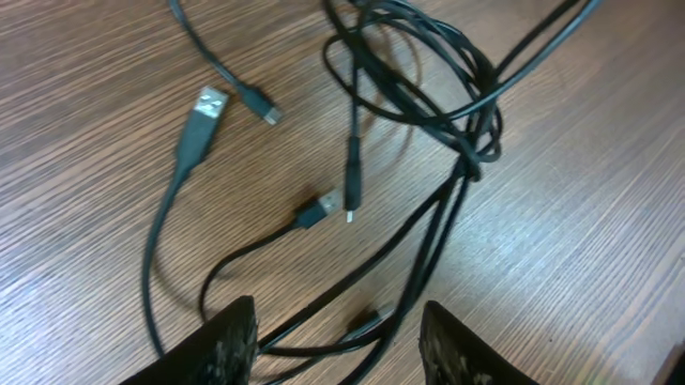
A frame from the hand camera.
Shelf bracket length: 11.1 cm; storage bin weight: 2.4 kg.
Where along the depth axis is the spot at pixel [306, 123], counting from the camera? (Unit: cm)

20.7 centimetres.

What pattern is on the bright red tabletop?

It's brown with a wood-grain look, not red.

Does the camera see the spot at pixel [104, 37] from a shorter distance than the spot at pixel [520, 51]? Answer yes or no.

Yes.

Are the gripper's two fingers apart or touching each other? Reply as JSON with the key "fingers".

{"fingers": "apart"}

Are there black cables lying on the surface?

Yes, several black cables are lying on it.

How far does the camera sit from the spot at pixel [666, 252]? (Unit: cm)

38.3 centimetres.

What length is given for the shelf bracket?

The shelf bracket's length is given as 11.1 cm.

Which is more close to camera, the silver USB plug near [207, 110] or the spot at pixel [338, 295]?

The silver USB plug near [207, 110].

